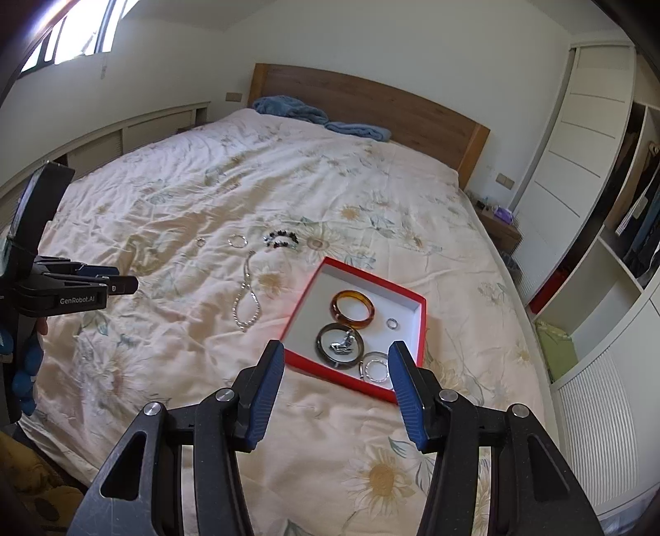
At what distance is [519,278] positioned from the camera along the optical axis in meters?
1.46

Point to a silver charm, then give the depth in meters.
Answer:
(340,344), 0.380 meters

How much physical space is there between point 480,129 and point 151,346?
210.8cm

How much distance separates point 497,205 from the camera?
167.5 centimetres

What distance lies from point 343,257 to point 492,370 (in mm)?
380

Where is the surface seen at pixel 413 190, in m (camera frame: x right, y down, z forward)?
(0.348, -0.412, 1.070)

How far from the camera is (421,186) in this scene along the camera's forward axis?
3.813ft

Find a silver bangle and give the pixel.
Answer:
(375,367)

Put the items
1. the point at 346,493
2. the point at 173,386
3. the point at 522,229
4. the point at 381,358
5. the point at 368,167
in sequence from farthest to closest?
the point at 522,229, the point at 368,167, the point at 381,358, the point at 173,386, the point at 346,493

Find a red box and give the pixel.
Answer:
[303,303]

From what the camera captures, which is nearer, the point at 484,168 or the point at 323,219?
the point at 323,219

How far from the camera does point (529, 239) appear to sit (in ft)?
4.72

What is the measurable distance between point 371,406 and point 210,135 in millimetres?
1416

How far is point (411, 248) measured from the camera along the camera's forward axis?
635 mm

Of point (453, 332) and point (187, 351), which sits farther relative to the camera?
point (453, 332)

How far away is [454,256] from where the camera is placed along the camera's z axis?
0.68m

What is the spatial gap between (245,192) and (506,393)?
2.457 ft

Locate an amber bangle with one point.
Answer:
(353, 316)

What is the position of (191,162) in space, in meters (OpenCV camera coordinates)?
(-0.543, -0.445, 0.766)

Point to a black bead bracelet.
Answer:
(281,240)

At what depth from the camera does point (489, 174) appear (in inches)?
65.14

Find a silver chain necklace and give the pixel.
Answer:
(246, 297)

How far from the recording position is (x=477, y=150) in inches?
59.52
